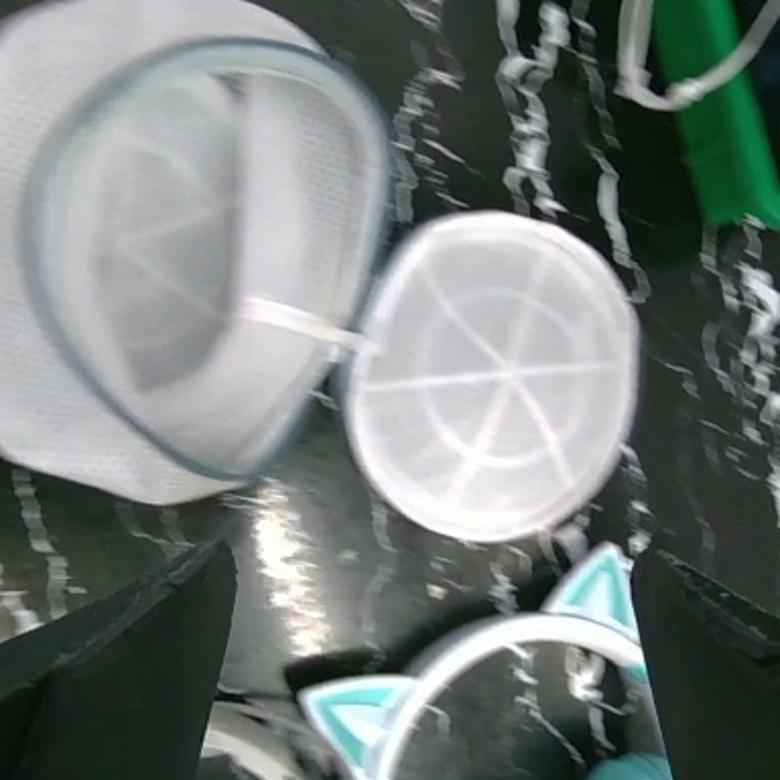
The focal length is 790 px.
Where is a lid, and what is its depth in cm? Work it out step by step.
Pixel: (490, 386)
Edges: (439, 530), (550, 227)
Size in the image = sqrt((550 - 439)^2 + (530 - 227)^2) = 323 px
Real size ≈ 16.2 cm
Depth = focal length * real size / size in the image = 790 * 16.2 / 323 = 39.6 cm
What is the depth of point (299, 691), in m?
0.368
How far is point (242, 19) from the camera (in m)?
0.315
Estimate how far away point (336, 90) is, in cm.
30.8
